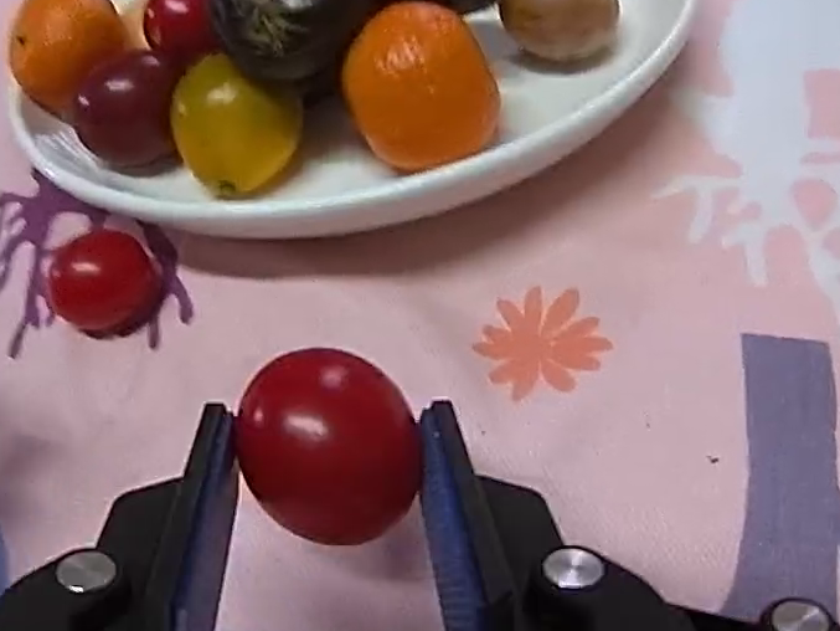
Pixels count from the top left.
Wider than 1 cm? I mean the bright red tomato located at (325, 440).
Yes.
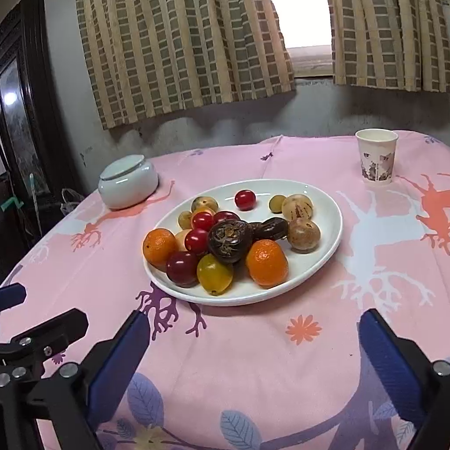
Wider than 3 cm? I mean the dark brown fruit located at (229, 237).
Yes.
